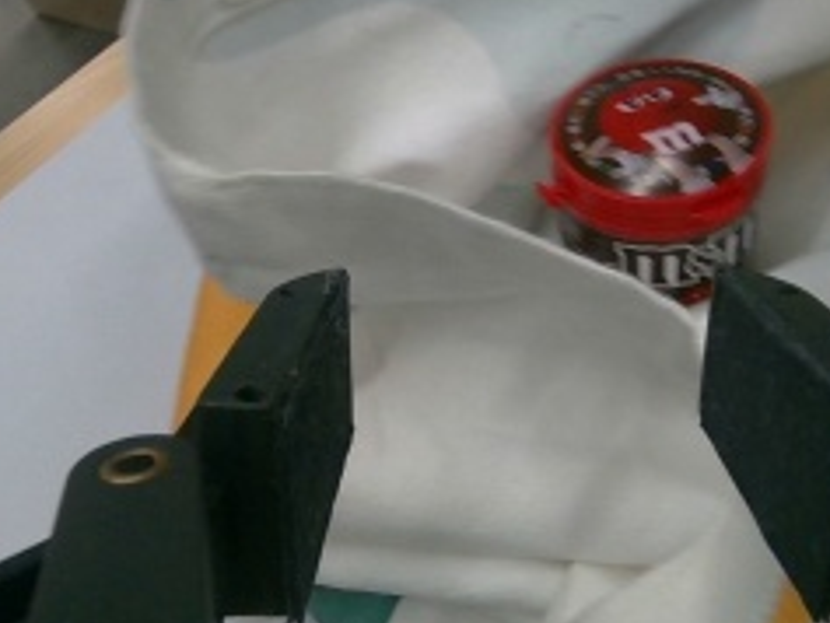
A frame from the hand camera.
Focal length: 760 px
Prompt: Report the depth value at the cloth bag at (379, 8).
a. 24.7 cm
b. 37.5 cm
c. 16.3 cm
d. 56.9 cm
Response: a

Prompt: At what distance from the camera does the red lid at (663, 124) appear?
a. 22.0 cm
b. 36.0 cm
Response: a

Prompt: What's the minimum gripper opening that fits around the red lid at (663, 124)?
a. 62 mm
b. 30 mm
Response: a

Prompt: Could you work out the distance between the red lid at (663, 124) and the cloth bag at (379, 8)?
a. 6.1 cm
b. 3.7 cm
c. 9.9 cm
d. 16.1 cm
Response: c

